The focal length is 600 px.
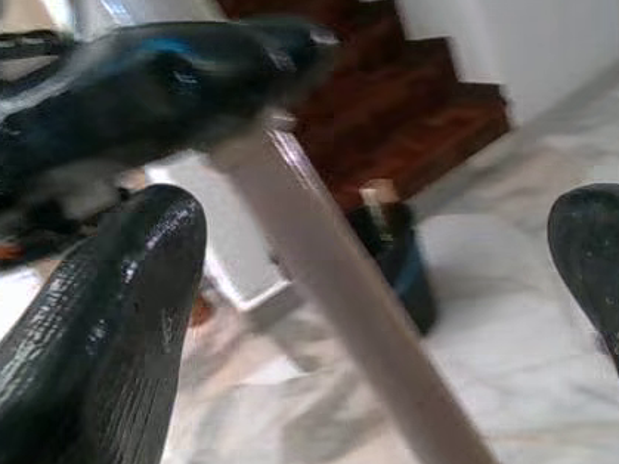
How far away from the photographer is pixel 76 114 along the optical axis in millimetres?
131

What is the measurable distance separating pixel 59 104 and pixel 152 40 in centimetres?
2.7

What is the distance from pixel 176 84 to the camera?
121 millimetres

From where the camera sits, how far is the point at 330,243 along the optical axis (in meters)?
0.155

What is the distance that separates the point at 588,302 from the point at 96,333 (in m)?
0.073

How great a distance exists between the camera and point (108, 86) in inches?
4.95

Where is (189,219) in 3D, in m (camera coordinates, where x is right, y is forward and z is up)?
(-0.020, 0.103, 0.002)

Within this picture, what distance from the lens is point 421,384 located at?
0.168m

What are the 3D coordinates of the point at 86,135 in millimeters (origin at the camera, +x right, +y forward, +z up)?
(-49, 132, 21)

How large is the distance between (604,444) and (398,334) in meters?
0.971

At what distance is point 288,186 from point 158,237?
0.062 meters

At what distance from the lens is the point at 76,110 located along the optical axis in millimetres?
131

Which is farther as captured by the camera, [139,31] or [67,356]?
[139,31]

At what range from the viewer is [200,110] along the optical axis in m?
0.122

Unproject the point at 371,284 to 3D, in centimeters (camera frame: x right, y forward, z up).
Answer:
(1.7, 16.5, -1.5)

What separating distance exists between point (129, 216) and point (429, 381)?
0.369 ft

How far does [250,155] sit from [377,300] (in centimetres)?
5.7

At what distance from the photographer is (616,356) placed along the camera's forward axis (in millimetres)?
86

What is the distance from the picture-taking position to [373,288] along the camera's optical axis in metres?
0.165
